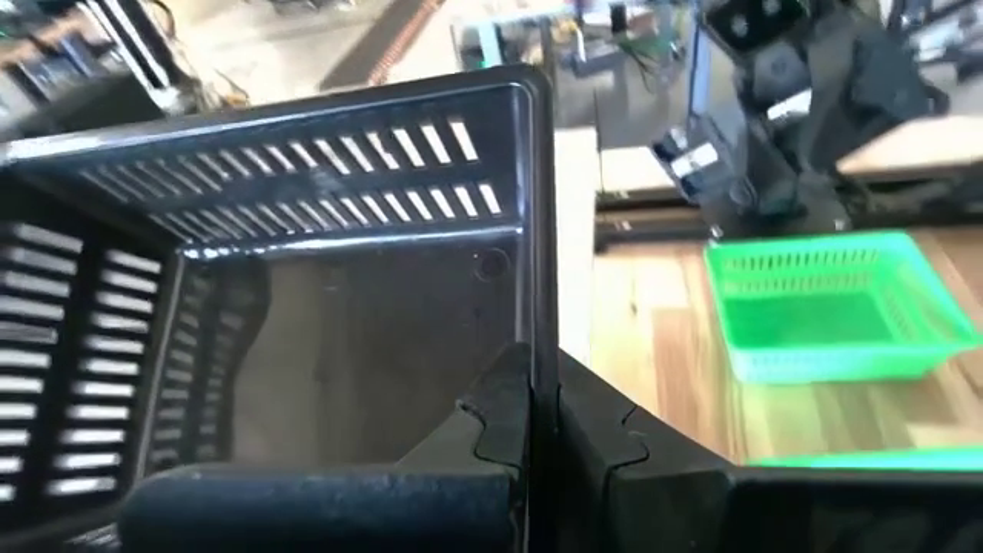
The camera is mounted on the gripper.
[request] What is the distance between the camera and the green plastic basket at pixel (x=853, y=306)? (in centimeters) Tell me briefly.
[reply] Depth: 41.9 centimeters.
